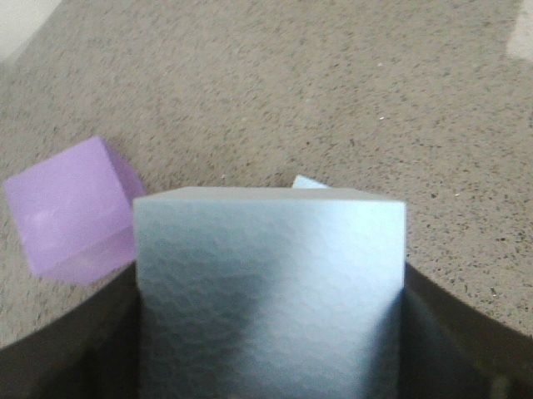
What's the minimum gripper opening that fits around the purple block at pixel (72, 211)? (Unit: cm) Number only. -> 8.0
